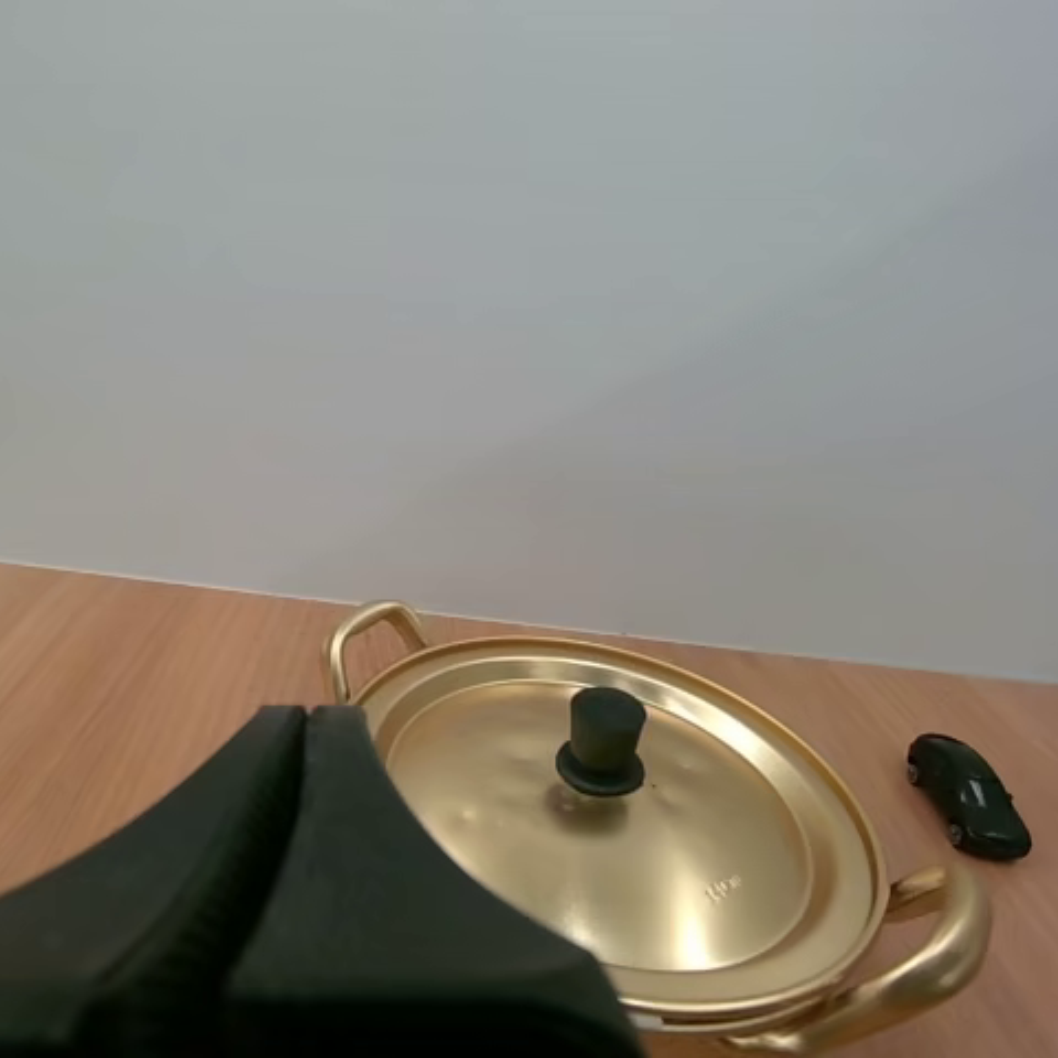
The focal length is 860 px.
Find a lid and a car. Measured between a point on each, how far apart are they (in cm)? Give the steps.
Lid: pixel (620, 816), depth ≈ 25.7 cm
Car: pixel (968, 790), depth ≈ 37.5 cm
Offset across the image ≈ 18.7 cm
Depth offset = 37.5 - 25.7 = 11.8 cm
Total distance = sqrt(offset across the image^2 + depth offset^2) = sqrt(18.7^2 + 11.8^2) = 22.1 cm
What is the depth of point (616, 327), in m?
0.442
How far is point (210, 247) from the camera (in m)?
0.434
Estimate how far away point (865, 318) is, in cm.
43.2
